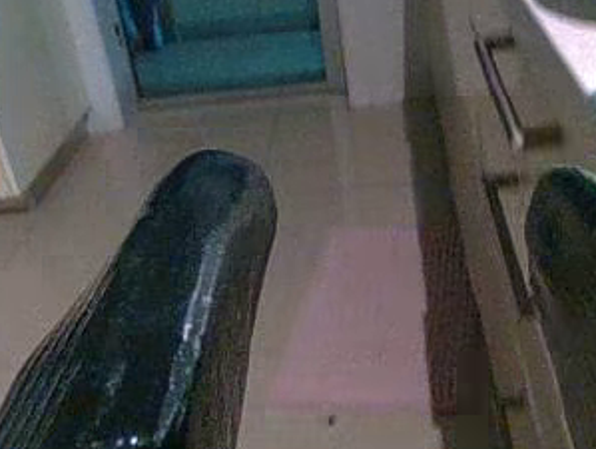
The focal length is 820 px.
**Question:** For this image, determine the depth of pixel (567, 0). Write numbers in words.
**Answer:** four hundred fifty-two millimetres

**Question:** Find the distance between pixel (589, 184) and the camera. Write numbers in words.
**Answer:** ninety-three millimetres

**Question:** Give me the depth of pixel (210, 210). Write numbers in words.
**Answer:** eighty-five millimetres

**Question:** i need the depth for pixel (144, 304)
Write numbers in words.
**Answer:** seventy millimetres

**Question:** Say which is more distant from the camera: pixel (162, 196) or pixel (202, 392).
**Answer:** pixel (162, 196)

**Question:** distance pixel (589, 184) and pixel (202, 392)
Write numbers in words.
**Answer:** fifty-two millimetres

**Question:** Find the distance between pixel (158, 332) and the camera. Write numbers in words.
**Answer:** sixty-eight millimetres

